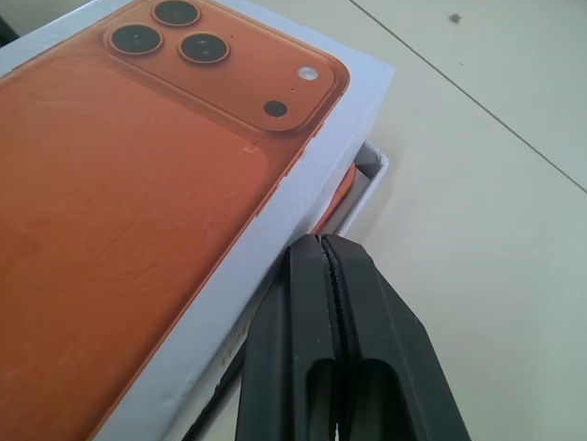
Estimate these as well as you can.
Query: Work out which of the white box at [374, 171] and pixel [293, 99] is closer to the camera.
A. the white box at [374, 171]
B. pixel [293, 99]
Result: B. pixel [293, 99]
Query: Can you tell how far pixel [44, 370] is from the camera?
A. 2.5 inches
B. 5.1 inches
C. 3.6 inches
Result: A. 2.5 inches
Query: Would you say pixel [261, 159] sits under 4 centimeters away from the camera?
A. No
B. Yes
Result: A. No
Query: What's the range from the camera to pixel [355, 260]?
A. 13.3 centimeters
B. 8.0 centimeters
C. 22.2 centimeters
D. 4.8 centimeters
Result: B. 8.0 centimeters
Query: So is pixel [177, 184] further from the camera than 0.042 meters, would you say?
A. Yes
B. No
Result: A. Yes
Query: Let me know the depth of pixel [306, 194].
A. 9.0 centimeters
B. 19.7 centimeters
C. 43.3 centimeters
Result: A. 9.0 centimeters
